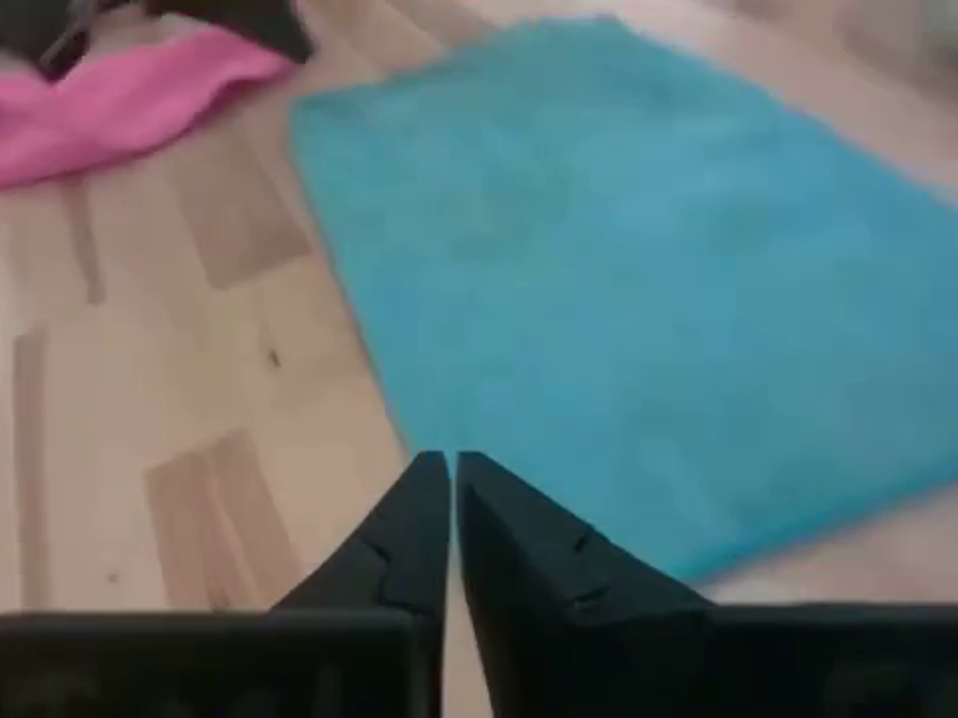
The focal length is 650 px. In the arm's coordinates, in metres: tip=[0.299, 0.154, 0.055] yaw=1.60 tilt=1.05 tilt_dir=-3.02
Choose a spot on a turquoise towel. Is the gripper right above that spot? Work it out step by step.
Turquoise towel: pixel (685, 312)
Going straight down, the gripper lands at: (476, 622)
Gap right in the image ≈ 0.081 m
Gap up in the image ≈ 0.103 m
Image right, in the arm's axes = (cos(yaw), sin(yaw)) = (cos(1.60), sin(1.60)) = (-0.029, 1.000)
Image up, in the arm's axes = (-sin(yaw), cos(yaw)) = (-1.000, -0.029)
Move = gap right × image right + gap up × image up = 0.081 × (-0.029, 1.000) + 0.103 × (-1.000, -0.029) = (-0.105, 0.078) m
Target = tip + move = (0.299, 0.154) + (-0.105, 0.078) = (0.194, 0.232) m
Distance to move = √((-0.105)² + 0.078²) = 0.131 m
Lined up (within 0.02 m)? 0.131 ≥ 0.02, so no
